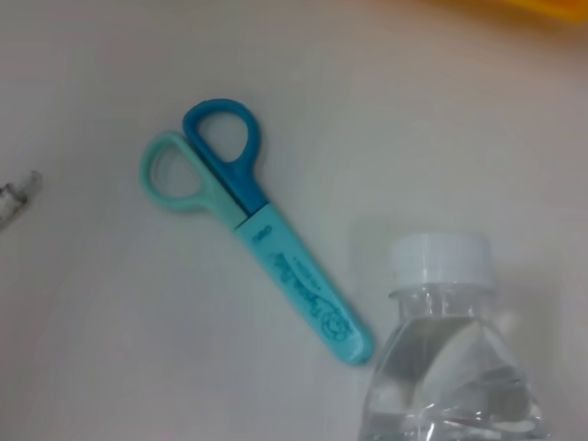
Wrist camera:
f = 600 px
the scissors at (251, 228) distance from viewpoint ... 23.0 cm
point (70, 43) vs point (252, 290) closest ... point (252, 290)
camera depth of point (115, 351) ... 23.8 cm
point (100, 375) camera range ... 23.7 cm
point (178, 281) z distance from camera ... 23.9 cm
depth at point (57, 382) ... 24.0 cm
